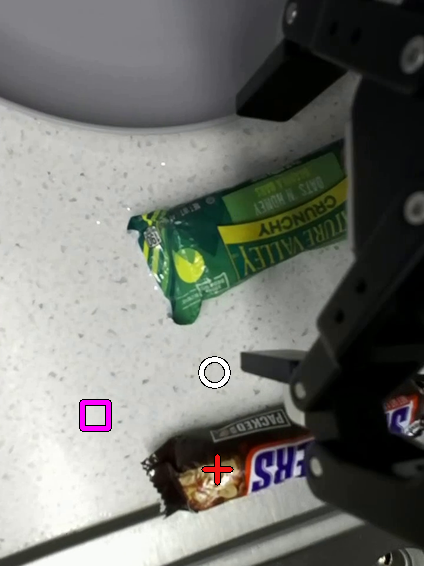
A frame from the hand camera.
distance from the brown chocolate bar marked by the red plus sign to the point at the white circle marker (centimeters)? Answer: 4.4 centimetres
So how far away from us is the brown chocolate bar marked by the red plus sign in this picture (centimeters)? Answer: 17.8 centimetres
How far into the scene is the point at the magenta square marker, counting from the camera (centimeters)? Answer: 19.4 centimetres
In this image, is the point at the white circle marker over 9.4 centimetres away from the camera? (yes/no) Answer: yes
